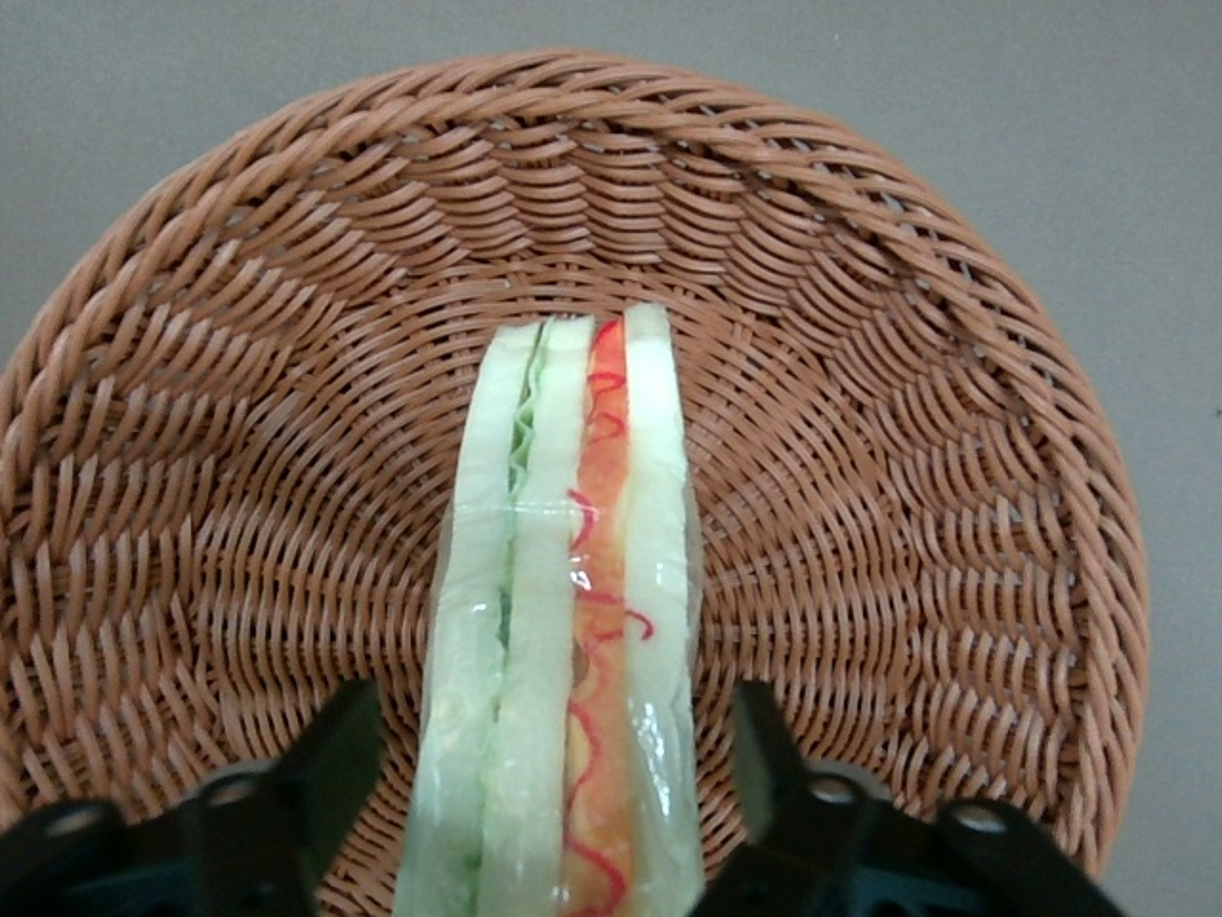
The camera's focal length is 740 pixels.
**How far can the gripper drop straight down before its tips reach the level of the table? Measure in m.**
0.071m

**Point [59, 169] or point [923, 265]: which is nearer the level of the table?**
Point [59, 169]

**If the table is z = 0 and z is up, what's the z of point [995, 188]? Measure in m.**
0.000m

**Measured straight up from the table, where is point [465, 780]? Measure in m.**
0.107m

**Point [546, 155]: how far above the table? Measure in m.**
0.045m

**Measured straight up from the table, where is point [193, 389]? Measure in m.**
0.028m

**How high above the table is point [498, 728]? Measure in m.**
0.104m

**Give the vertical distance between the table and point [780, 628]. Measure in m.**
0.015m

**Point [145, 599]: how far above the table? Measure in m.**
0.021m

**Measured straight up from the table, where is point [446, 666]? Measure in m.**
0.096m

